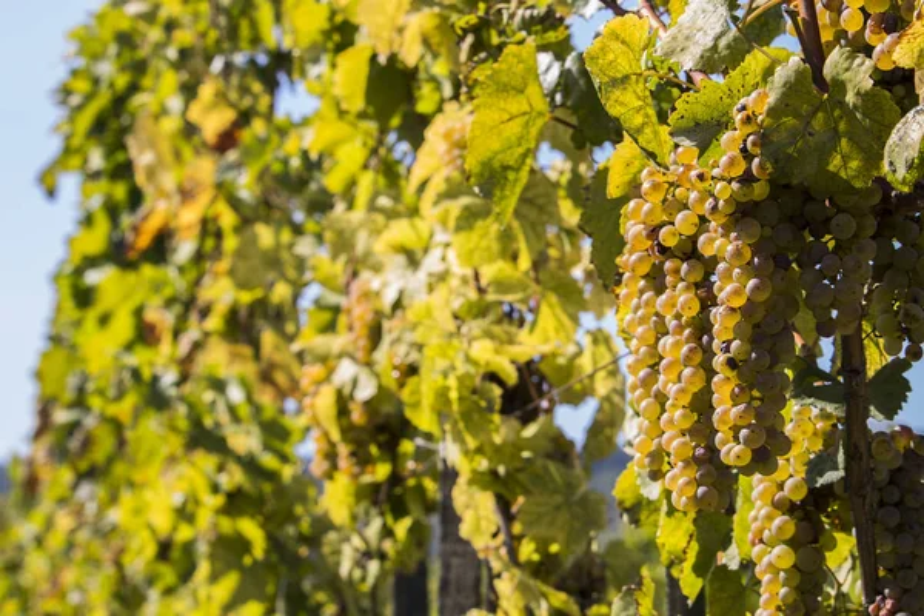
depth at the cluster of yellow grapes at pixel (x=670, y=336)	1042 mm
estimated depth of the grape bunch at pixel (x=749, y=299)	993 mm
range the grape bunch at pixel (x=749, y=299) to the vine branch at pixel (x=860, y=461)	132 mm
